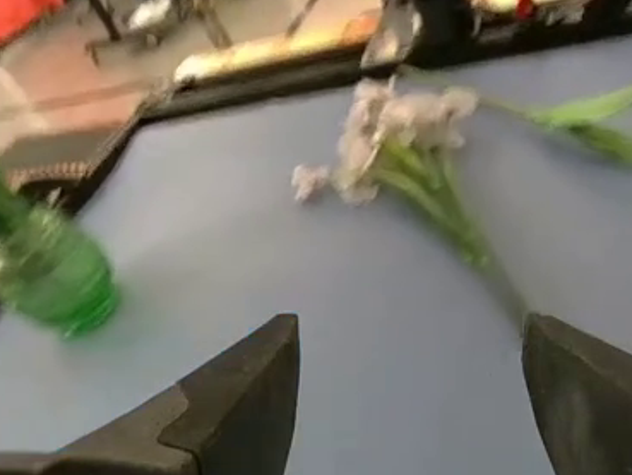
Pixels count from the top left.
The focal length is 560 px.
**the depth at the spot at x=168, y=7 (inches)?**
162.6 inches

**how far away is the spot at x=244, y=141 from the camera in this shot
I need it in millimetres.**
561 millimetres

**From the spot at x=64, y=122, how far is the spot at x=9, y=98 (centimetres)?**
111.4 centimetres

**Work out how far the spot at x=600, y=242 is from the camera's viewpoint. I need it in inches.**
12.0 inches

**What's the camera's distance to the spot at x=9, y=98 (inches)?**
169.0 inches

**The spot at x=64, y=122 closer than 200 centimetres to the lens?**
No

